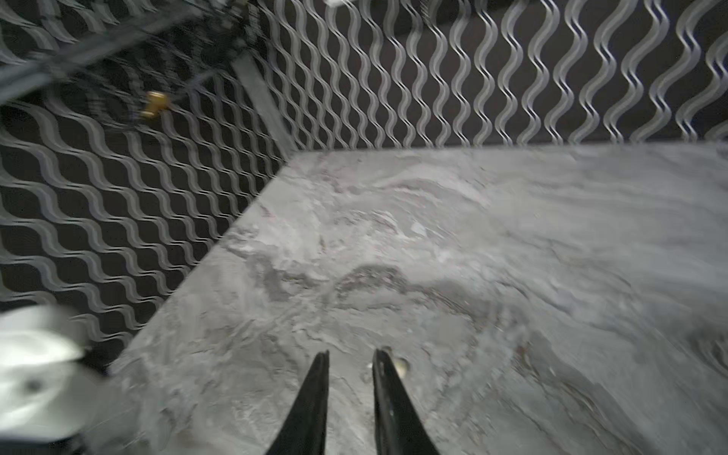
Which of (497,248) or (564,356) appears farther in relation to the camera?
(497,248)

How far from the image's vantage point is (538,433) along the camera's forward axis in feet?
0.778

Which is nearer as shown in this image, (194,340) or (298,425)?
(298,425)

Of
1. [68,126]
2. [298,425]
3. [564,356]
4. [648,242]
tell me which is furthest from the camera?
[68,126]

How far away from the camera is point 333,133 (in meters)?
0.747

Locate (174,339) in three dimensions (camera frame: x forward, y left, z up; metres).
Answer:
(0.463, 0.320, -0.203)

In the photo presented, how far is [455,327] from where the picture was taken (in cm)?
32.1

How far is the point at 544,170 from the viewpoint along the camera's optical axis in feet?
1.432

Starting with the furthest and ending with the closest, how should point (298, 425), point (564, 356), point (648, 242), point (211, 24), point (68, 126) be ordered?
1. point (211, 24)
2. point (68, 126)
3. point (648, 242)
4. point (564, 356)
5. point (298, 425)

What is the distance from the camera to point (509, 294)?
0.324 m

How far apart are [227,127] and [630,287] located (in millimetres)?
823

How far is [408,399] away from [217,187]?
2.375 feet

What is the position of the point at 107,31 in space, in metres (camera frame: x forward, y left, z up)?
(0.463, 0.445, 0.324)

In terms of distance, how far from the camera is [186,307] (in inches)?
19.97

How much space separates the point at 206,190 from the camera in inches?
25.76

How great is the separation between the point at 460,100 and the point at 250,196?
60.7cm

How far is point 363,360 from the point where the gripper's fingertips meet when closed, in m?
0.266

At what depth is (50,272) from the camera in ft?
1.451

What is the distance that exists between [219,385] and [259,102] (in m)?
0.676

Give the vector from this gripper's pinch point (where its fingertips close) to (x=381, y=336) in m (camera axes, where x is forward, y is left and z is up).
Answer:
(0.250, -0.043, -0.096)

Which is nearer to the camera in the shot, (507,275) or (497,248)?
(507,275)

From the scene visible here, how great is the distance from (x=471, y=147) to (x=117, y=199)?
2.432 feet

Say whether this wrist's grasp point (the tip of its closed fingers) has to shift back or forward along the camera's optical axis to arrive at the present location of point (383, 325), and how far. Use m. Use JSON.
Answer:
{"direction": "forward", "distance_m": 0.259}

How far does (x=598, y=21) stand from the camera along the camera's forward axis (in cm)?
37.0

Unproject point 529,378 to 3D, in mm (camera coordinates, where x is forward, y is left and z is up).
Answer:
(265, -187, -154)

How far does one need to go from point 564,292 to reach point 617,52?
355mm

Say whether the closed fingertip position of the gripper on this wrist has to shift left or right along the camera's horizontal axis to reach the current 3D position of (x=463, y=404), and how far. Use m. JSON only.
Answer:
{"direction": "right", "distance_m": 0.121}
